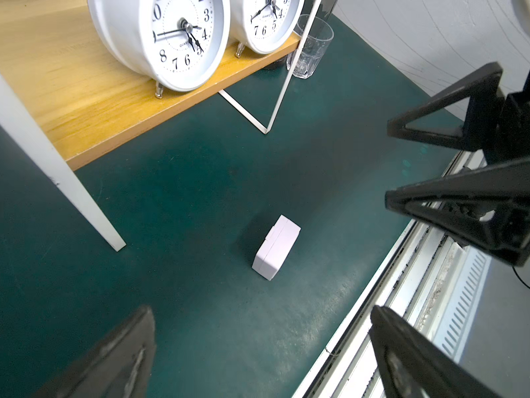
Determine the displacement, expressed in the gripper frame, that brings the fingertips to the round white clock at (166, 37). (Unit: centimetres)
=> Left: 6.6cm, then up: 10.8cm, then forward: 11.3cm.
